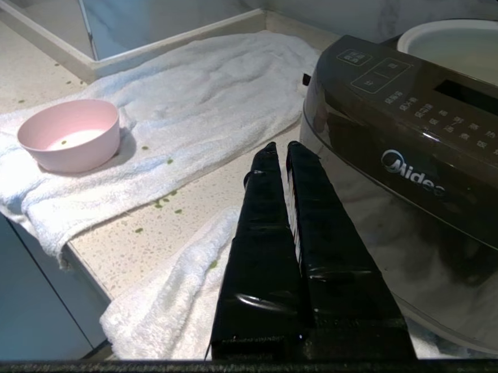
Pulling the rice cooker to centre it in the picture: is the leading edge its right or left side?
Left.
Nudging the rice cooker so it sits further from the image's vertical centre line means moving it which way, right or left?
Right.
